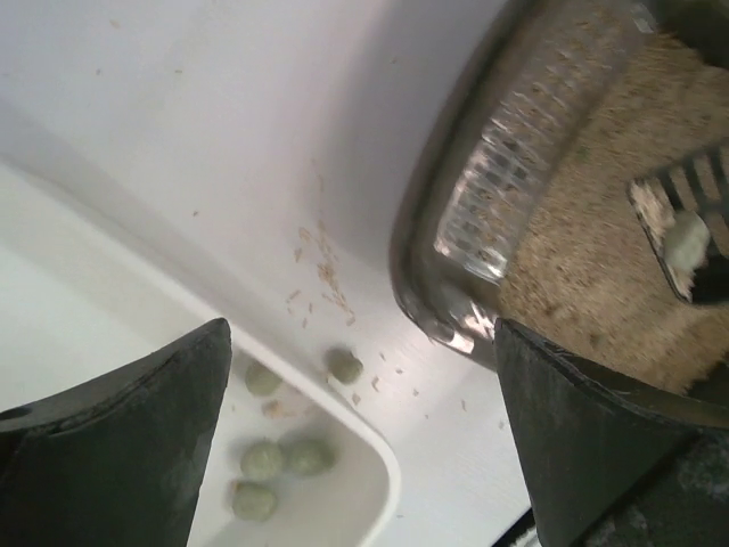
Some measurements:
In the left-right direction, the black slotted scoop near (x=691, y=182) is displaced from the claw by 0.186 m right.
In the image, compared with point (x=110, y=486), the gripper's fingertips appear higher.
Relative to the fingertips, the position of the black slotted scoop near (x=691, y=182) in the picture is higher.
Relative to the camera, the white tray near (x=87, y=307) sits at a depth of 0.292 m.
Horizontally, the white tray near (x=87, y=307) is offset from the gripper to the left.
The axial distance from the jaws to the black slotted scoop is 0.116 m.
